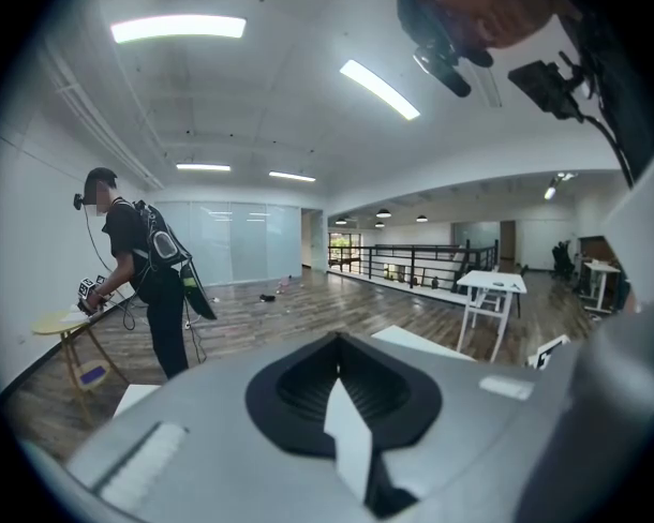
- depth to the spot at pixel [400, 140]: 2.762 metres
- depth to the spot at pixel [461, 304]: 2.256 metres
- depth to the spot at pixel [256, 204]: 4.168 metres
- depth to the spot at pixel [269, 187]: 4.289 metres
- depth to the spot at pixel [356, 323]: 2.051 metres
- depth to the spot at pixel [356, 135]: 3.052 metres
